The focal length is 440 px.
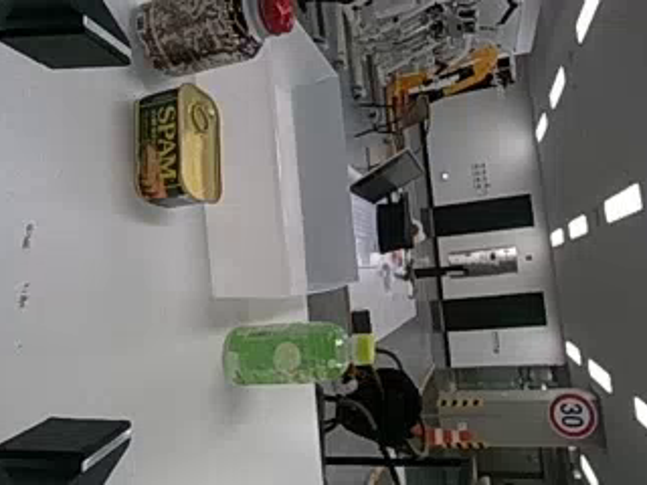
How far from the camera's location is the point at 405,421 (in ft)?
5.607

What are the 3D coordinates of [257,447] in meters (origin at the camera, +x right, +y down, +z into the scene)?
(-0.075, 0.237, 0.511)

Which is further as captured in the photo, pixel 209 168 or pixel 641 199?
pixel 641 199

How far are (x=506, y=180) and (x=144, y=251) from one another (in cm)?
803.1

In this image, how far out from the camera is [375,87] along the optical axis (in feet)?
17.367

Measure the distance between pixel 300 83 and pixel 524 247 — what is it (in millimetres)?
7729

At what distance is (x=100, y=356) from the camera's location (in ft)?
1.062

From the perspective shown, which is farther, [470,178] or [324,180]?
[470,178]

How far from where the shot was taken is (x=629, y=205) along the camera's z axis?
4.418 meters

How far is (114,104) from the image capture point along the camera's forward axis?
14.23 inches

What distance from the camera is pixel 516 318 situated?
25.026 feet

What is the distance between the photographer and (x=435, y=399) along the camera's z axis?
758.1cm

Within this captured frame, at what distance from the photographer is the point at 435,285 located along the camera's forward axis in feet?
26.235

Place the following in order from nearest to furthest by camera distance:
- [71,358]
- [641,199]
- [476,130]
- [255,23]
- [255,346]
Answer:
1. [71,358]
2. [255,23]
3. [255,346]
4. [641,199]
5. [476,130]

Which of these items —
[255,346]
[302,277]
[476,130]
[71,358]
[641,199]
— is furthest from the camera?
[476,130]

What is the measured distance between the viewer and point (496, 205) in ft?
25.028

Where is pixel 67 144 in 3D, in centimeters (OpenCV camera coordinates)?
(-17.7, -6.8, 31.5)

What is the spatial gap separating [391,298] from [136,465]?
1.505 m

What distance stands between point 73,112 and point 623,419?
22.104 ft

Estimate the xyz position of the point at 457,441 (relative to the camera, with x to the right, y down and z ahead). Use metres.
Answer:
(1.416, 2.098, 4.526)

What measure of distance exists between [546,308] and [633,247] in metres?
3.289

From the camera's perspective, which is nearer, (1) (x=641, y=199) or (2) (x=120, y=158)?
(2) (x=120, y=158)

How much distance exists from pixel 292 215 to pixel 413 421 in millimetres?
1341
